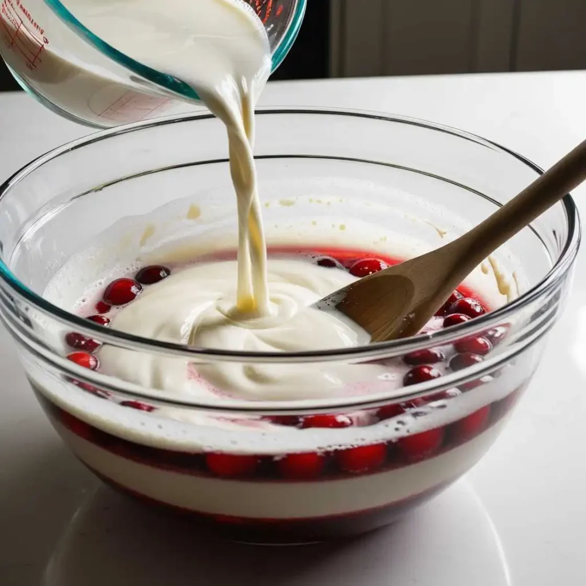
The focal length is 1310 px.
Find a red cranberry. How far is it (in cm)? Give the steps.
Location: (230, 464)
Opposite edges: (205, 462), (256, 466)
Size in the image = sqrt((256 - 205)^2 + (466 - 462)^2) = 51 px
Real size: about 1.8 cm
Distance from the camera = focal length * real size / size in the image = 1310 * 1.8 / 51 = 46.2 cm
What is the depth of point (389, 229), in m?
0.698
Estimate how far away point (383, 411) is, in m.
0.472
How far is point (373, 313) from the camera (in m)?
0.576
